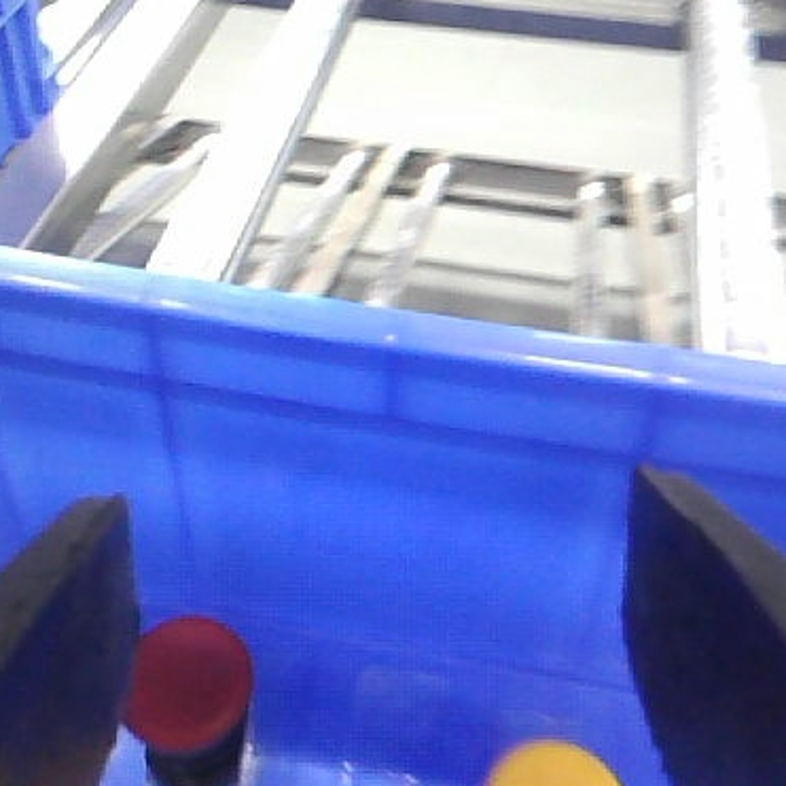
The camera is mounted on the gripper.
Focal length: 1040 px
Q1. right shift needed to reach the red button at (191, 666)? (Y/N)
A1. N

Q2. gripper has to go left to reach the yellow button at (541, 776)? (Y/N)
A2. N

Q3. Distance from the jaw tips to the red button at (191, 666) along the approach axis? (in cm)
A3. I'd say 14 cm.

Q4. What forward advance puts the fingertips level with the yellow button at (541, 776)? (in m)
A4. 0.12 m or so.

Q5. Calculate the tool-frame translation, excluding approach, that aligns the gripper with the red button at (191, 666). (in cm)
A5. Aligning the claw with the red button at (191, 666) in the gripper's frame takes 5 cm to the left and 14 cm down.

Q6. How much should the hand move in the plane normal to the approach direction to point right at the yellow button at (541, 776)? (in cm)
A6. Go 4 cm to the right and 15 cm down.

